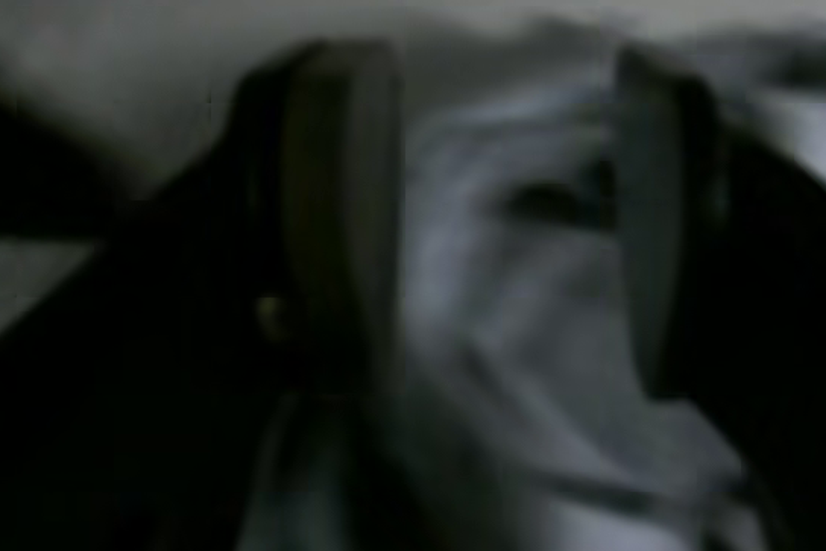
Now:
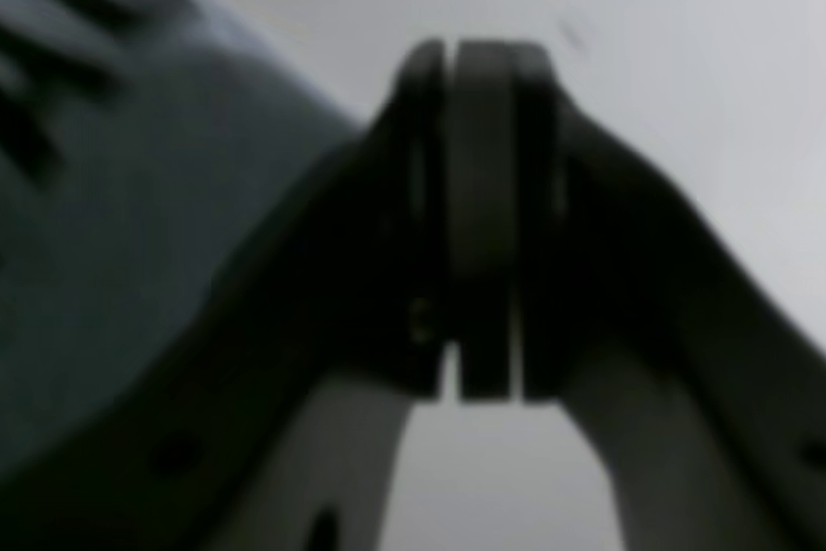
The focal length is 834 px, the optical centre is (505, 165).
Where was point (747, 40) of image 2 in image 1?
out of view
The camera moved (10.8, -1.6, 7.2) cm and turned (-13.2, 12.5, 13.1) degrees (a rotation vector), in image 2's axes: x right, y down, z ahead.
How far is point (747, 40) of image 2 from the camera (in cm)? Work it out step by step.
Match in image 1: out of view, so can't triangulate
Estimated depth: about 16.1 cm
